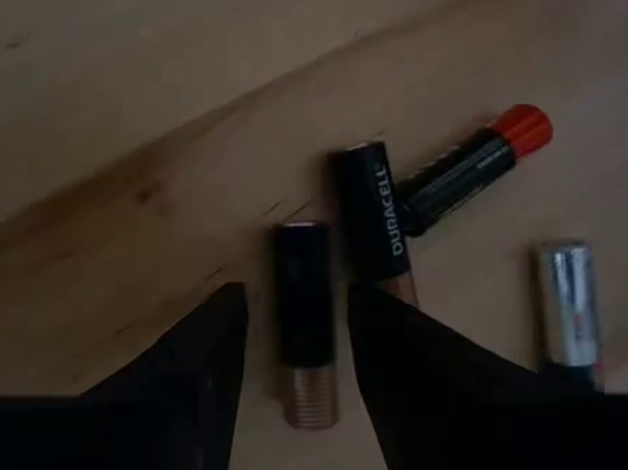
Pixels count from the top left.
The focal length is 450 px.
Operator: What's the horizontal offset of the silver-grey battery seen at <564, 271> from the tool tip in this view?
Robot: right: 0.080 meters
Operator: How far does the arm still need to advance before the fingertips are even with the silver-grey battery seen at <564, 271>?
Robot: 0.020 meters
